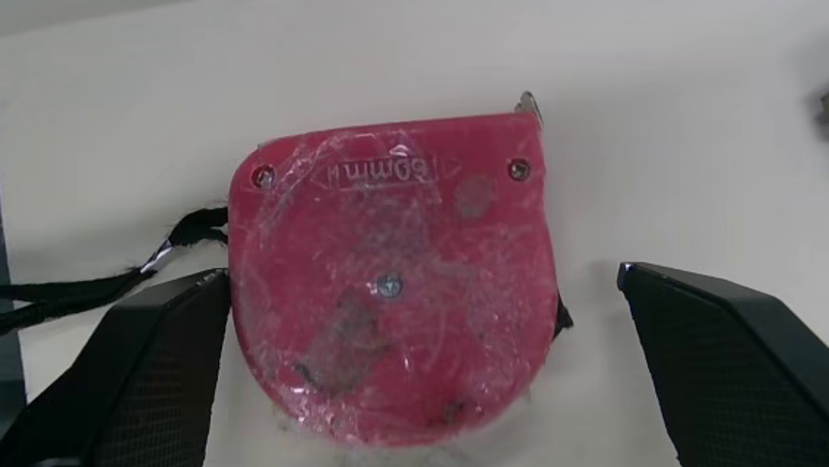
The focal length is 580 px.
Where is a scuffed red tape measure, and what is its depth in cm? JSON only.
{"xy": [392, 256], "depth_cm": 9.5}
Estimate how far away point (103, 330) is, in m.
0.070
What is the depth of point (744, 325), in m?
0.069
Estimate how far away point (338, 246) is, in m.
0.096
